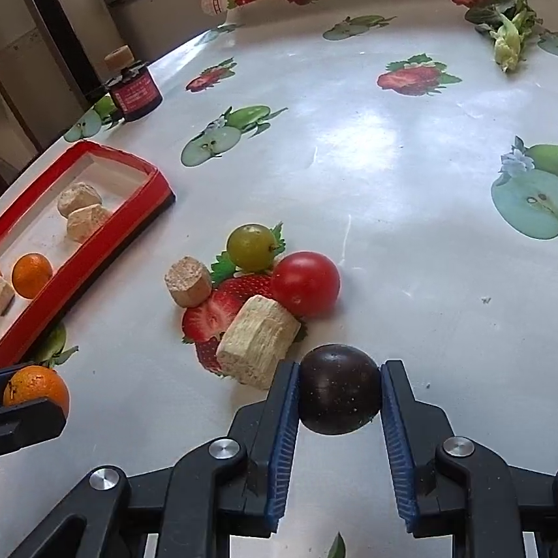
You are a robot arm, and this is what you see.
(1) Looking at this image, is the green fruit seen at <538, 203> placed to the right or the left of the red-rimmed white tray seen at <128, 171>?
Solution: right
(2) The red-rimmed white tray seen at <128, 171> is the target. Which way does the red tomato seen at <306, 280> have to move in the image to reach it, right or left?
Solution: left
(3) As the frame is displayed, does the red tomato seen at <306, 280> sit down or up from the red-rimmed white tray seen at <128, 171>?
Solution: down
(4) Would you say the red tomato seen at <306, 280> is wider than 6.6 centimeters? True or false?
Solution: false
